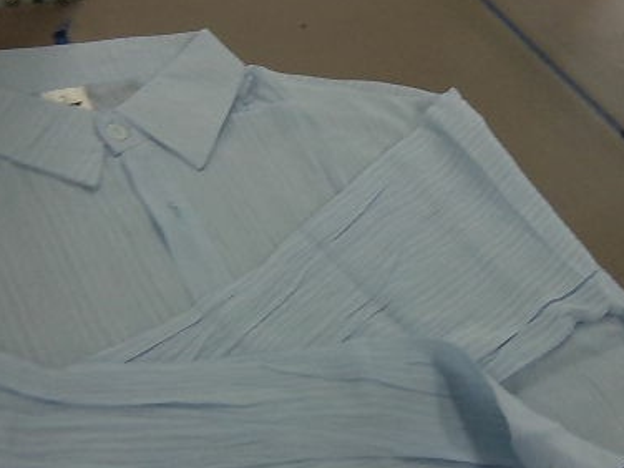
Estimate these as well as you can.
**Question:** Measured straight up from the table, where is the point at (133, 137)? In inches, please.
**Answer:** 0.0 in

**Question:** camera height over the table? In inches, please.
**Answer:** 12.5 in

